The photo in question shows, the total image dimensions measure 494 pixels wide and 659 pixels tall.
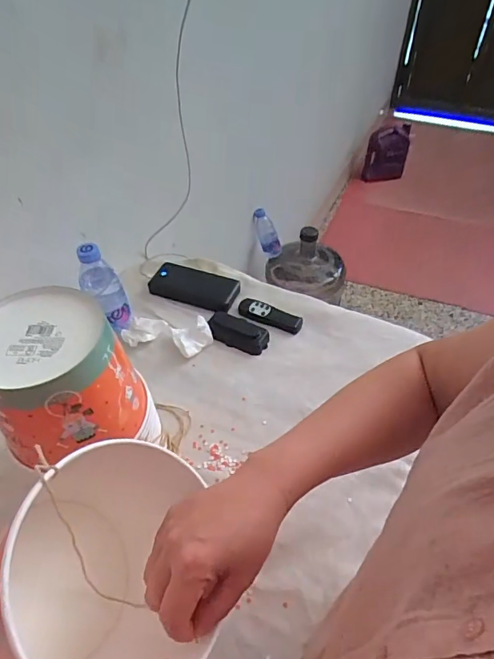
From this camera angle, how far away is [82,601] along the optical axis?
0.36 meters

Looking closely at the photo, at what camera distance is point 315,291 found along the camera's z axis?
4.936 ft

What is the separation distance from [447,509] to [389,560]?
0.227 feet

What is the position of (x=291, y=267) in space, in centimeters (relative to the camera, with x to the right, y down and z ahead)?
(15.4, -21.3, 155.9)

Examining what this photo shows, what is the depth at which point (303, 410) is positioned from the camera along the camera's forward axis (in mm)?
653

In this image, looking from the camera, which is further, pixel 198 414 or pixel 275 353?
pixel 275 353

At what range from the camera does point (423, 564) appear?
24.9cm

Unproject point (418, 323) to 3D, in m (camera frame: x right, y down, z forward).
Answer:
(0.724, -0.025, 1.892)

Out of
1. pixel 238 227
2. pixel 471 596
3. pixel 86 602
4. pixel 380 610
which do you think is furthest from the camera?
pixel 238 227

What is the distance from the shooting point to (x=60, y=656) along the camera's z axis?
33.8 centimetres

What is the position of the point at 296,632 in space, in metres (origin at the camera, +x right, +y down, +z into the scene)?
(0.052, 0.317, 0.451)

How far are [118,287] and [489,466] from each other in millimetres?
611

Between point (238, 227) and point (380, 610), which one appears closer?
point (380, 610)

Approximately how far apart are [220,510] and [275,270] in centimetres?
132.9

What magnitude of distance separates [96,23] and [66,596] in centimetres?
71.8

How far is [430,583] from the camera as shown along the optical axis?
0.24 metres

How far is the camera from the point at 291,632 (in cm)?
45.2

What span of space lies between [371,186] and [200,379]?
7.855 ft

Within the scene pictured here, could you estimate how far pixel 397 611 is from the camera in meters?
0.25

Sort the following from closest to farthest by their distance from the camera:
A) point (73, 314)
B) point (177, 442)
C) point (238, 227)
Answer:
point (73, 314) < point (177, 442) < point (238, 227)

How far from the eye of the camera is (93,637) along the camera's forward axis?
0.36m

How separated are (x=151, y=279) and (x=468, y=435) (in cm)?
65.9

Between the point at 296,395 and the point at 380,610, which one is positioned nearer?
the point at 380,610
